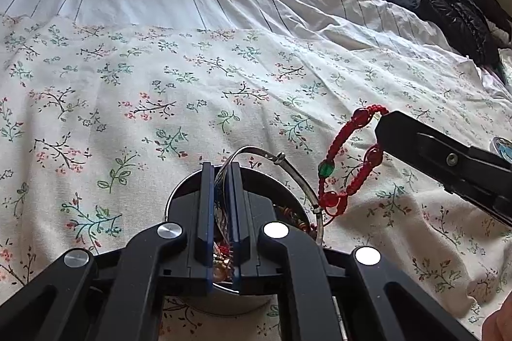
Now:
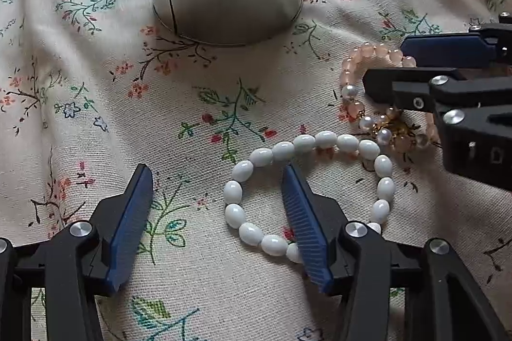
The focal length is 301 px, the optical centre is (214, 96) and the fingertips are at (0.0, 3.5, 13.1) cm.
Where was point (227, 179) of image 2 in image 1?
out of view
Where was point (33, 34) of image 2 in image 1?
[34, 228]
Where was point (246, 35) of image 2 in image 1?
[228, 310]
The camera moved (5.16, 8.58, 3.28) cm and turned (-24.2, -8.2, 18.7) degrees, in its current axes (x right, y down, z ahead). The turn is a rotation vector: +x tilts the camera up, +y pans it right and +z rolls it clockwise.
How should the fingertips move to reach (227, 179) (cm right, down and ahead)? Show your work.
In image 1: out of view, so can't triangulate
Depth by eye ≈ 12.1 cm
Right of the camera ≈ 0.5 cm
Down from the camera ≈ 3.5 cm
From the fingertips = (right, down, depth) − fingertips = (0.5, 3.5, 12.1) − (0.0, 3.5, 13.1) = (0.5, 0.0, -1.0) cm
Between the fingers? yes
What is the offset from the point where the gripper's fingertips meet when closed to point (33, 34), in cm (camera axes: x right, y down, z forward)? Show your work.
In image 1: (34, 228)
Lens distortion: too large to triangulate
Depth by eye ≈ 17.7 cm
Right of the camera ≈ -12.5 cm
Down from the camera ≈ -4.3 cm
From the fingertips = (right, down, depth) − fingertips = (-12.5, -4.3, 17.7) − (0.0, 3.5, 13.1) = (-12.5, -7.8, 4.6) cm
Between the fingers? no
